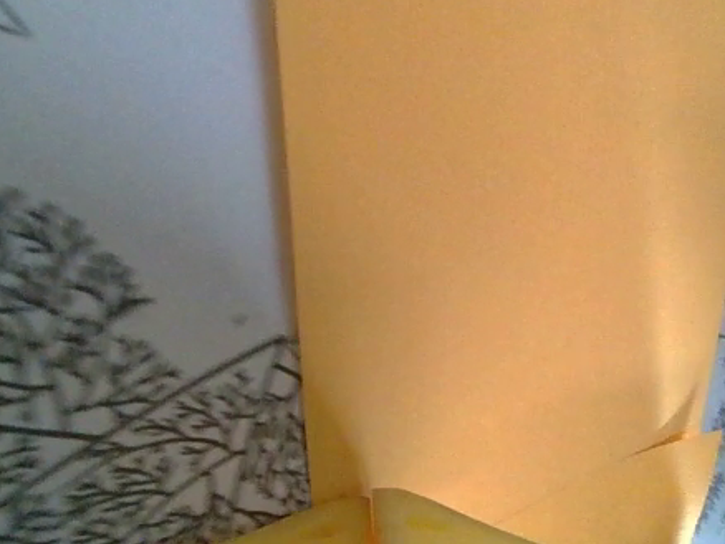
<question>please estimate depth for the point at [131, 167]
(Unit: centimeters) Use a full sentence.</question>
<answer>From where the picture was taken, the point at [131, 167] is about 6.5 cm away.</answer>
<question>From where this photo was taken, how far away is the point at [325, 248]? (Unit: centimeters) Use a full sentence.</question>
<answer>From the lens, the point at [325, 248] is about 8.1 cm away.</answer>
<question>Which one is less deep in the scene, the point at [345, 374] or the point at [644, 399]? Use a full sentence.</question>
<answer>Comparing the point at [345, 374] with the point at [644, 399], the nearer to the camera is the point at [345, 374].</answer>
<question>Let me know the depth of the point at [497, 70]. (Unit: centimeters) Use a full sentence.</question>
<answer>The distance from the camera to the point at [497, 70] is 9.2 cm.</answer>
<question>Tell me the distance from the viewpoint to the point at [237, 128]. (Unit: centimeters) Use a full sentence.</question>
<answer>Along the camera's viewing axis, the point at [237, 128] is 7.0 cm out.</answer>
<question>How far back from the lens is the point at [179, 402]? (Unit: centimeters) Use a full sentence.</question>
<answer>In this image, the depth of the point at [179, 402] is roughly 7.2 cm.</answer>
